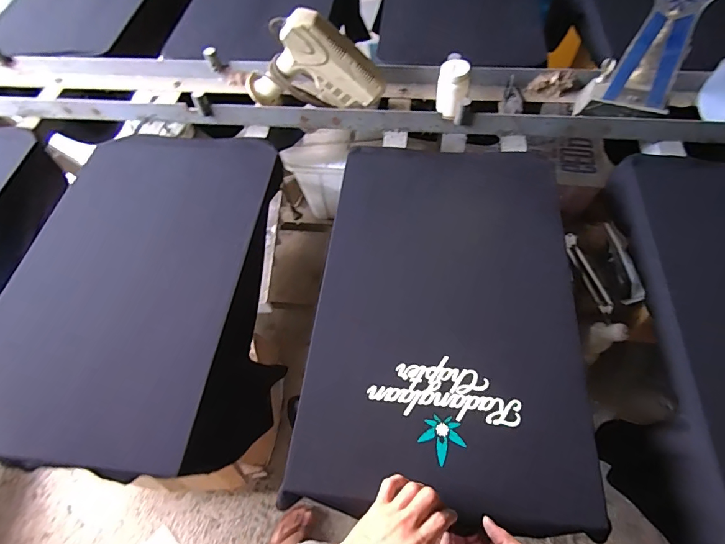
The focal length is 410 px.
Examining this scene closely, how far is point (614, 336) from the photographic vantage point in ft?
3.987

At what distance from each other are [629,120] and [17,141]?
1.321 metres

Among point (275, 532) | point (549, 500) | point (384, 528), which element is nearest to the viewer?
point (384, 528)

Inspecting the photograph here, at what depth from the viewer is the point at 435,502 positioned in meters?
0.455

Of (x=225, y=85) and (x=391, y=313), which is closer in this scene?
(x=391, y=313)

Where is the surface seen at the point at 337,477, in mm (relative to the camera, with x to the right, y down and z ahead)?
(-33, 271, 534)

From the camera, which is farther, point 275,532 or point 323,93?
point 275,532

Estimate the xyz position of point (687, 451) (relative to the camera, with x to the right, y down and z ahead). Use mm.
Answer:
(442, 244, 540)

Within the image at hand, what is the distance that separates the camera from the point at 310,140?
5.329 ft

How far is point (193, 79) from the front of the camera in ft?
3.350

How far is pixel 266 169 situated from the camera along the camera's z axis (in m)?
0.827

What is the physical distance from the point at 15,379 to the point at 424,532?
2.230ft

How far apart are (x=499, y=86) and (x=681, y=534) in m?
0.849

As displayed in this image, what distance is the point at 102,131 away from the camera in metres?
1.192

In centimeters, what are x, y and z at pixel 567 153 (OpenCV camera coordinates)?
(76.7, -44.1, 151.3)

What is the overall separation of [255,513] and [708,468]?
122.4 cm

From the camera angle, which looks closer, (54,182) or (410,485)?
(410,485)

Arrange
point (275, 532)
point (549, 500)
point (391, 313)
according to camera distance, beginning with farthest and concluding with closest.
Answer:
1. point (275, 532)
2. point (391, 313)
3. point (549, 500)

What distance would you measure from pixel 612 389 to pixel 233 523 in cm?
128.7

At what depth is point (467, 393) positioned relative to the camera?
0.572 metres

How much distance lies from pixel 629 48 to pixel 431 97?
1.262 feet

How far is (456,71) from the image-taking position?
0.831m

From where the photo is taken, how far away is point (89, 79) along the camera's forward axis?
1133 millimetres
